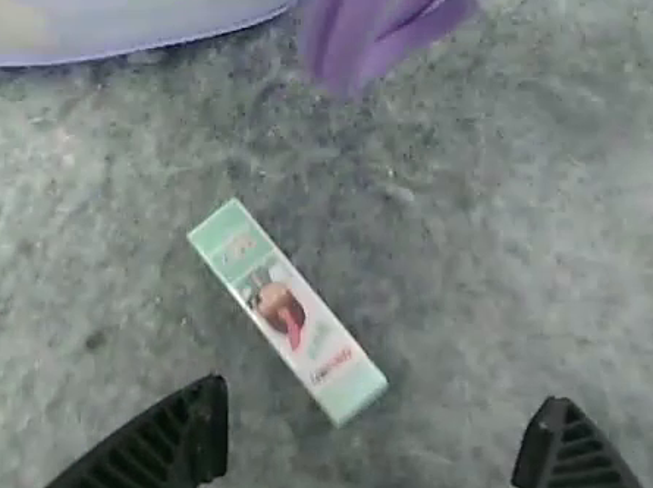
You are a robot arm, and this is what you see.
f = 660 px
> Grasp planning: width of the green eraser seen at <295, 321>, in millimeters? No need to be exact.
17 millimeters
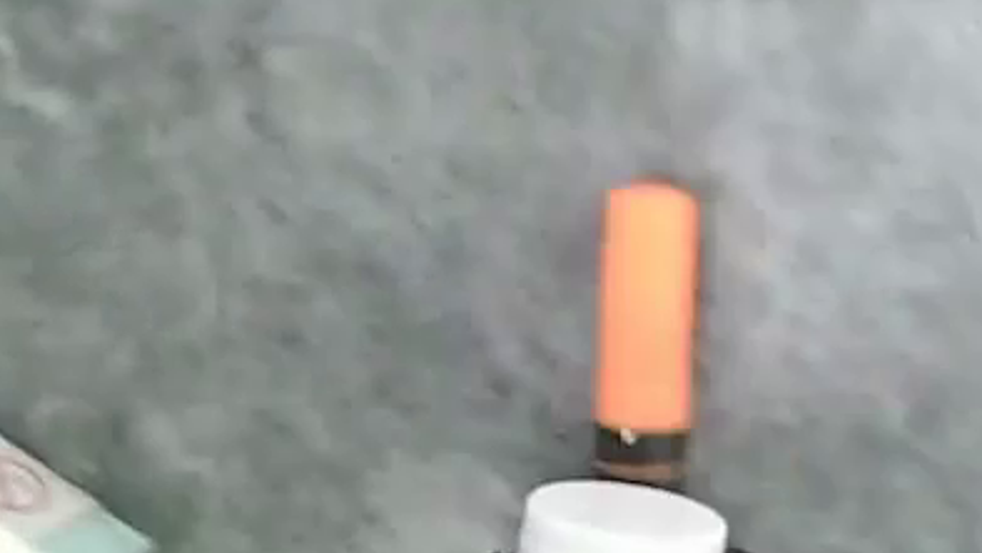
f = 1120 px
> Grasp planning: width of the orange marker, in millimeters? No need to be exact.
11 millimeters
